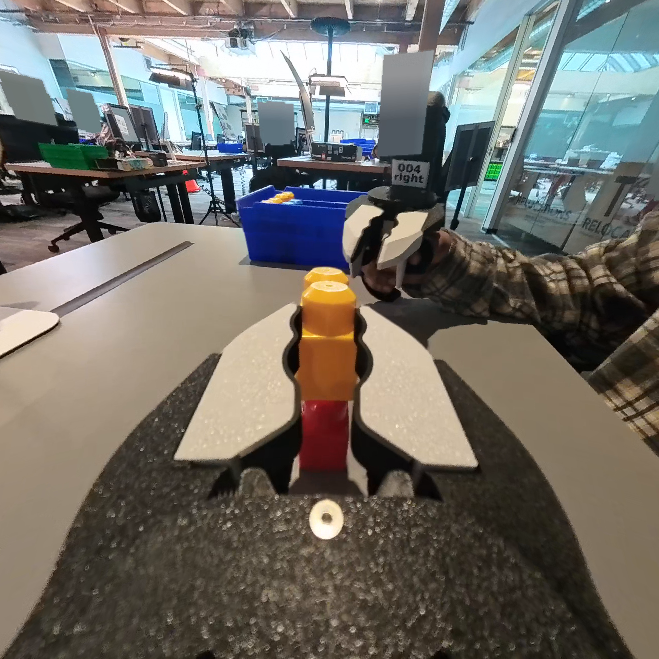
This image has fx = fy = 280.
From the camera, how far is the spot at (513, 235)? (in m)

3.60 m

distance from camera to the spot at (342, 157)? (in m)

1.76 m

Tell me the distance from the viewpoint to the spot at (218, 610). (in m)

0.04 m

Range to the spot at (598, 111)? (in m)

2.58 m

